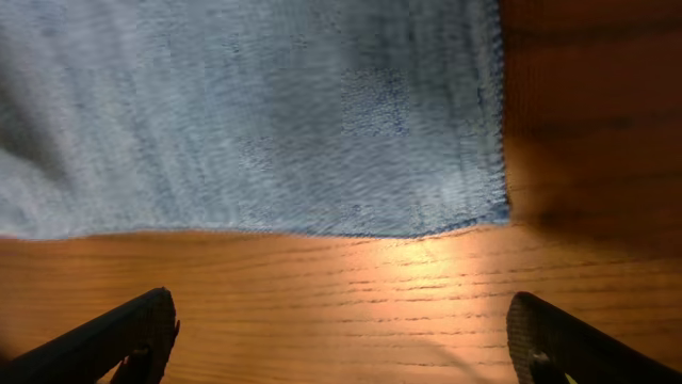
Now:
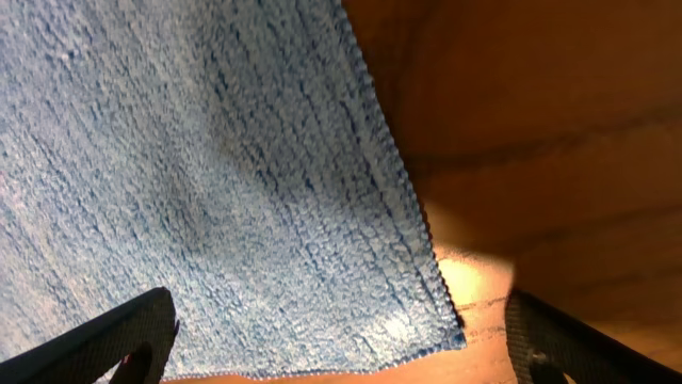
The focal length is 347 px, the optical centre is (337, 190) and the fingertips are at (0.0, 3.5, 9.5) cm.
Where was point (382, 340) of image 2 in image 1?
[433, 204]
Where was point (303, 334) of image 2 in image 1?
[360, 192]
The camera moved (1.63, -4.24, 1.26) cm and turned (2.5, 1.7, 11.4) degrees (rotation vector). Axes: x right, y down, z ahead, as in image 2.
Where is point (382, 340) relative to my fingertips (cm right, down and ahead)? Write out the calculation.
Match in image 1: (433, 204)
Lens distortion: small
Corrected for the turn = (433, 204) rotated by (-2.5, -1.7, -11.4) degrees = (425, 201)
Disparity in y = 201 - 340 = -139 px
Pixels from centre = 201 - 190 = 11 px
Depth = (focal length * move down - pixels from centre * move ahead) / disparity = (347 * (-4.24) - 11 * 1.26) / (-139) = (-1471.28 - 13.86) / (-139) = -1485.14 / (-139) = 10.7 cm
Right of the camera = (x - centre x) * depth / focal length = (382 - 337) * 10.7 / 347 = 1.4 cm
Down from the camera = (y - centre y) * depth / focal length = (340 - 190) * 10.7 / 347 = 4.6 cm
From the fingertips = (right, down, depth) - fingertips = (1.4, 4.6, 10.7) - (0.0, 3.5, 9.5) = (1.4, 1.1, 1.2) cm
Between the fingers? maybe
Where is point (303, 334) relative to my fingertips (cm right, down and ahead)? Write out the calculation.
Match in image 1: (360, 192)
Lens distortion: small
Corrected for the turn = (360, 192) rotated by (-2.5, -1.7, -11.4) degrees = (351, 203)
Disparity in y = 203 - 334 = -131 px
Pixels from centre = 203 - 190 = 13 px
Depth = (focal length * move down - pixels from centre * move ahead) / disparity = (347 * (-4.24) - 13 * 1.26) / (-131) = (-1471.28 - 16.38) / (-131) = -1487.66 / (-131) = 11.4 cm
Right of the camera = (x - centre x) * depth / focal length = (303 - 337) * 11.4 / 347 = -1.1 cm
Down from the camera = (y - centre y) * depth / focal length = (334 - 190) * 11.4 / 347 = 4.7 cm
From the fingertips = (right, down, depth) - fingertips = (-1.1, 4.7, 11.4) - (0.0, 3.5, 9.5) = (-1.1, 1.2, 1.9) cm
Between the fingers? no
